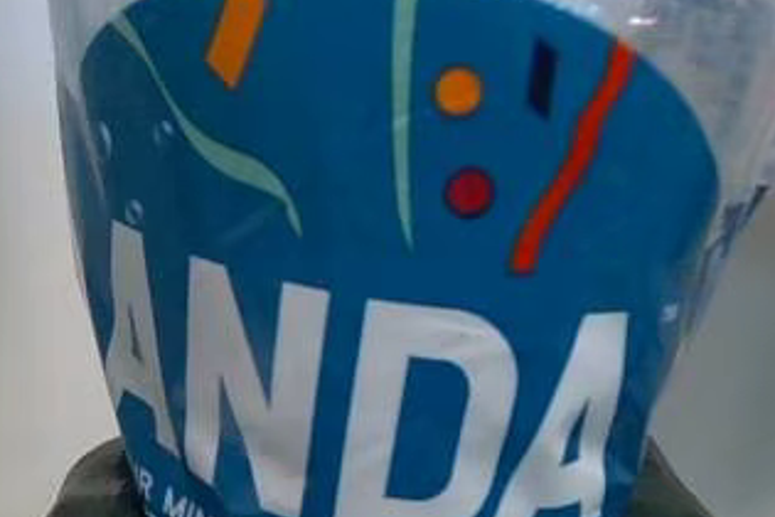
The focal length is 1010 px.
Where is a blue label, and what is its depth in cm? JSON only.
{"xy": [419, 451], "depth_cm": 6.0}
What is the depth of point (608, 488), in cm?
6.6
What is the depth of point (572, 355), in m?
0.06
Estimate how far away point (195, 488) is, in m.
0.07
